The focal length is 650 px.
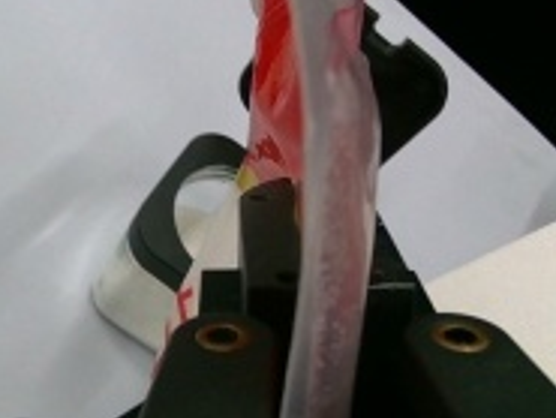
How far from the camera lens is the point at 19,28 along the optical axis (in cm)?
36.1

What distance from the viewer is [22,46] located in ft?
1.169

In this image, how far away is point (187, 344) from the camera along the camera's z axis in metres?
0.074

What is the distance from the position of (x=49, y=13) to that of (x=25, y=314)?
0.603 ft

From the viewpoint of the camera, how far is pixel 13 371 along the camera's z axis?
0.279 m

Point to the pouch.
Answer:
(317, 239)

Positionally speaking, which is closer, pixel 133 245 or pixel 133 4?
pixel 133 245

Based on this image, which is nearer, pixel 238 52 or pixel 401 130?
pixel 401 130

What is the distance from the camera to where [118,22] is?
397 millimetres

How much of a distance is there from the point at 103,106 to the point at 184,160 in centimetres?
11.5

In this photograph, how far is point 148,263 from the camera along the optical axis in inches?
10.02

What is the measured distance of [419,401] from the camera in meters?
0.071

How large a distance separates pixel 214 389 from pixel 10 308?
25.4 centimetres

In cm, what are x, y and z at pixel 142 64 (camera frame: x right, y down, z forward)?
(-8.3, -8.8, 39.2)

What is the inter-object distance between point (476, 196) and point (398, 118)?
0.234 metres

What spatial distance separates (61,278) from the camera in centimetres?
30.9

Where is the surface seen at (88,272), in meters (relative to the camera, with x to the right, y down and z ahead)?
(-0.095, 0.031, 0.318)

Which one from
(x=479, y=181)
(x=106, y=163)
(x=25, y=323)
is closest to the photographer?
(x=25, y=323)
